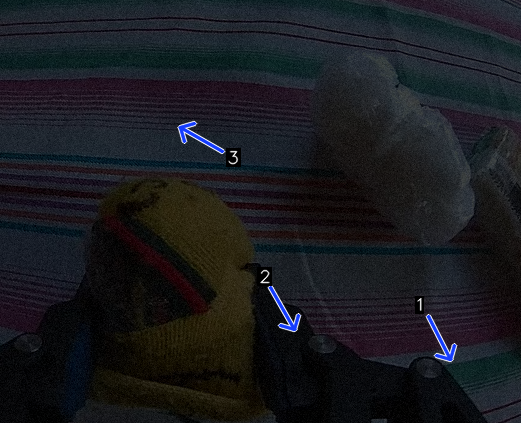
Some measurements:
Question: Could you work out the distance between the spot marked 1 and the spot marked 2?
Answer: ~8.9 cm

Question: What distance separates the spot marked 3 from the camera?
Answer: The depth is 14.3 cm.

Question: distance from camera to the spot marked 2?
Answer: Estimated at 9.0 cm.

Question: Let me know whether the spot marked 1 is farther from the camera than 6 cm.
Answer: yep

